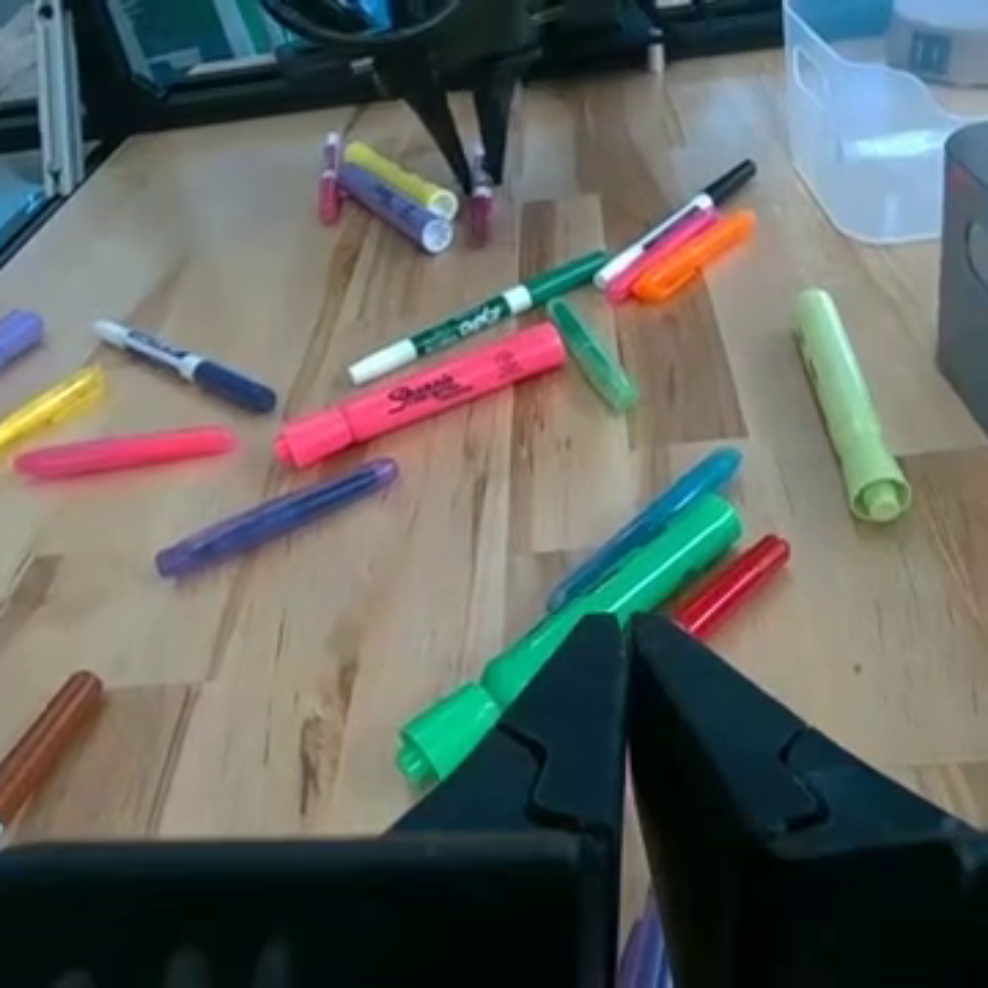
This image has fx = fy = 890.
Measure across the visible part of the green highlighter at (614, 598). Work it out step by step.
Actual size ≈ 12.5 cm
Endpoints: (401, 770), (731, 506)
Size in the image = sqrt((731 - 401)^2 + (770 - 506)^2) = 423 px
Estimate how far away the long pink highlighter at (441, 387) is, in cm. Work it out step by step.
Actual size ≈ 12.2 cm
Endpoints: (276, 452), (562, 340)
Size in the image = sqrt((562 - 276)^2 + (452 - 340)^2) = 307 px
Depth = focal length * actual size / size in the image = 890 * 12.2 / 307 = 35.4 cm
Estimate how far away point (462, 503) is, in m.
0.317
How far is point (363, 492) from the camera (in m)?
0.325
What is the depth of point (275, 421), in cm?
37.1
